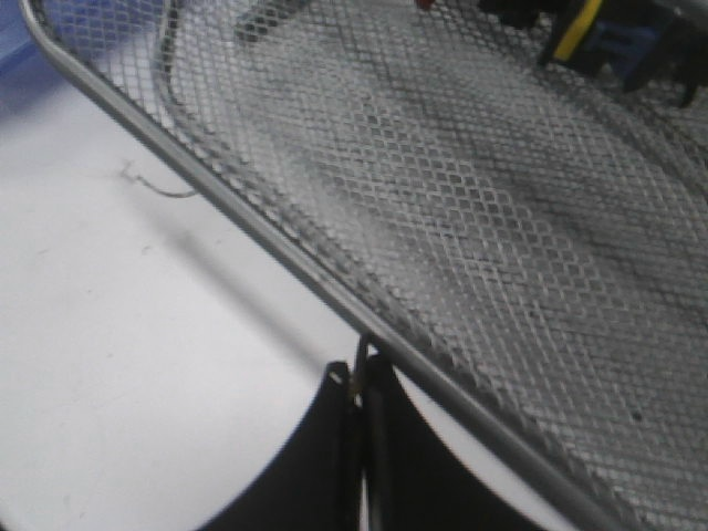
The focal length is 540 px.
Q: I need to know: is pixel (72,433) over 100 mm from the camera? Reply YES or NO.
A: YES
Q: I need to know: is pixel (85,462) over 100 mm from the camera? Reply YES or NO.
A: YES
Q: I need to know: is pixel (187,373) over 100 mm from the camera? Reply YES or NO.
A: YES
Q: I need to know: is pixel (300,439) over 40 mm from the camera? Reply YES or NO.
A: YES
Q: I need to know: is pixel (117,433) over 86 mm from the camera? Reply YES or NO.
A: YES
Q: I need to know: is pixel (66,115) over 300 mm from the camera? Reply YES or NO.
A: NO
